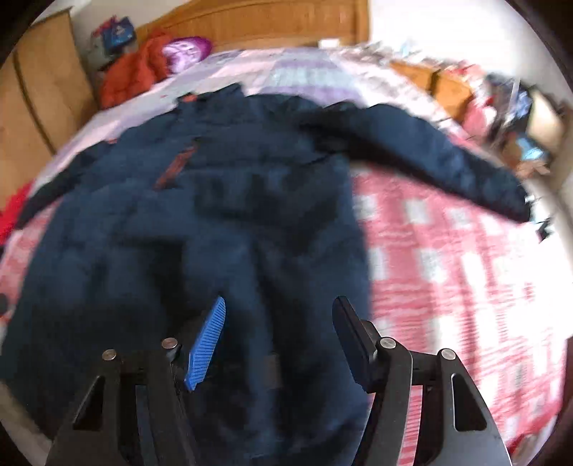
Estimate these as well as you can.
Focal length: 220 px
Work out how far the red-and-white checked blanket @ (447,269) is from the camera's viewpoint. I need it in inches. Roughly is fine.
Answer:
8 in
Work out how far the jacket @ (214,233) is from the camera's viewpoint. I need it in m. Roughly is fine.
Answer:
0.21 m
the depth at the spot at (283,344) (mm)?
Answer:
150 mm
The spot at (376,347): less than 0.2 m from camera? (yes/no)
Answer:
Yes
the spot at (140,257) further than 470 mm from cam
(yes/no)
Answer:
No
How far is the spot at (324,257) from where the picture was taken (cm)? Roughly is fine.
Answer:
18 cm
